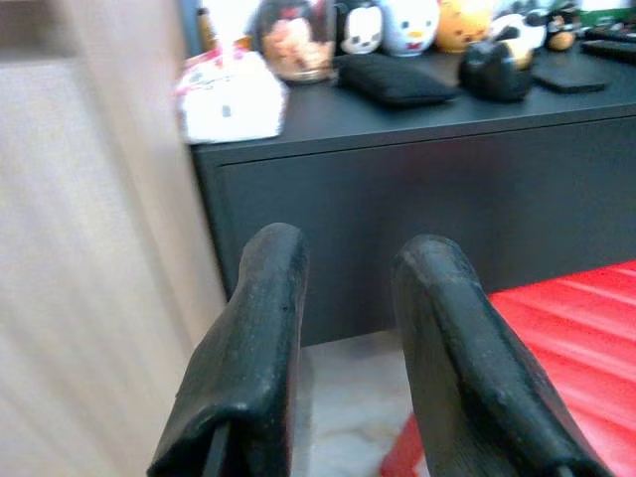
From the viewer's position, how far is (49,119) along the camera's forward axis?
20.7 centimetres

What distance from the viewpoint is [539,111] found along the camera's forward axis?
49.9 centimetres

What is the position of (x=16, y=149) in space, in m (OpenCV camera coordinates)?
(-0.158, -0.044, 0.212)

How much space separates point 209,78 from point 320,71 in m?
0.233

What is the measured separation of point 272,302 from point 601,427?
0.352 metres

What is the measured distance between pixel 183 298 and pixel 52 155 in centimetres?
13.0

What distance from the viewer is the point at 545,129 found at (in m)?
0.506

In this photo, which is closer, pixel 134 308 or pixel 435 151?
pixel 134 308

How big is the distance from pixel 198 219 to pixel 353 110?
23.5cm

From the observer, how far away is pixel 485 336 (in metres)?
0.063

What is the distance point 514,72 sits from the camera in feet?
1.663

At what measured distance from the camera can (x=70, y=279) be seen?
0.268 meters

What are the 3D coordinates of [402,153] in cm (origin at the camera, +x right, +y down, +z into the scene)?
(9.6, -9.5, 47.4)

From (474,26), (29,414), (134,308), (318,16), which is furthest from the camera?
(474,26)

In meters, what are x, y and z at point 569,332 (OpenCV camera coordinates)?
(0.236, 0.092, 0.382)

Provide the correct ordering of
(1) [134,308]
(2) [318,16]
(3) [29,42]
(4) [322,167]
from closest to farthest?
1. (3) [29,42]
2. (1) [134,308]
3. (4) [322,167]
4. (2) [318,16]

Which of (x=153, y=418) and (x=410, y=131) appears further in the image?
(x=410, y=131)

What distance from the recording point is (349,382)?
2.779 feet

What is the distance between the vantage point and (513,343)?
0.206ft

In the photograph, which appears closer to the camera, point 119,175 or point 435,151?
point 119,175

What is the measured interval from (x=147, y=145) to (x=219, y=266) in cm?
26.7

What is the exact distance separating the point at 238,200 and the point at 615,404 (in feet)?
1.285

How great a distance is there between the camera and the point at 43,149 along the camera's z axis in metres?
0.215
